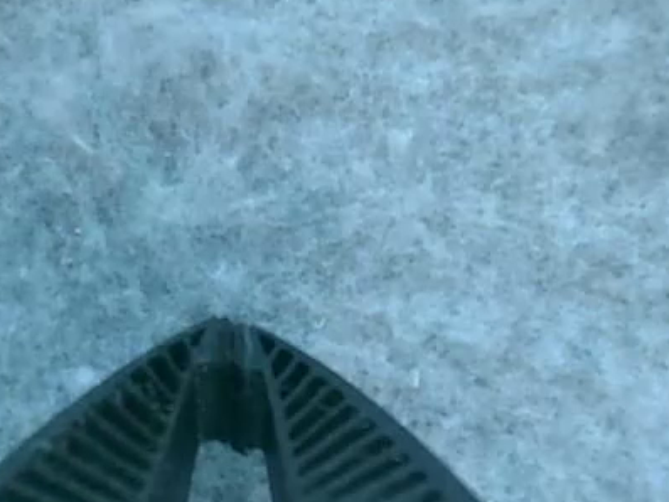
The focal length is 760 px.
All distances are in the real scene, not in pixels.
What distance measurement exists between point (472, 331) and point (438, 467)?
0.04 metres

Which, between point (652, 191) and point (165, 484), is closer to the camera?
point (165, 484)

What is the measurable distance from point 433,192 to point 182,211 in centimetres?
4.4

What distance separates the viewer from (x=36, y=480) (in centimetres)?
9.0

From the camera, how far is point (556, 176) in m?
0.13

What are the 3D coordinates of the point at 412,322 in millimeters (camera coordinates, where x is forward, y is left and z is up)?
(131, -13, -12)

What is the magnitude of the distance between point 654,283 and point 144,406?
86mm

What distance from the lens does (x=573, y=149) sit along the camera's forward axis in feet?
0.44

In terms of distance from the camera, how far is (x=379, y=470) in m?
0.10

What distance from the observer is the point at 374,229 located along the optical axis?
0.13 meters

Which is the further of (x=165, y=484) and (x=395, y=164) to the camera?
(x=395, y=164)

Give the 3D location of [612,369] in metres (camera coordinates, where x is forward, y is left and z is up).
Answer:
(0.131, -0.046, -0.019)

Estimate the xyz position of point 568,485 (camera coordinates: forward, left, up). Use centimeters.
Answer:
(13.0, -3.8, -3.8)

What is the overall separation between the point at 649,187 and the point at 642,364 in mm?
30

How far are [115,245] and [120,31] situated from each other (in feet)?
0.13

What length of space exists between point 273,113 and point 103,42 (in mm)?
35

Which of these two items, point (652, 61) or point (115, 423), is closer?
point (115, 423)

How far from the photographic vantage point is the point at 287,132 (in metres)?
0.13

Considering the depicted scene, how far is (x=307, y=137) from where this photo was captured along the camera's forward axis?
13.4cm

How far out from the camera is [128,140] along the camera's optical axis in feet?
0.44

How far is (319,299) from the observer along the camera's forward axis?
0.13 metres
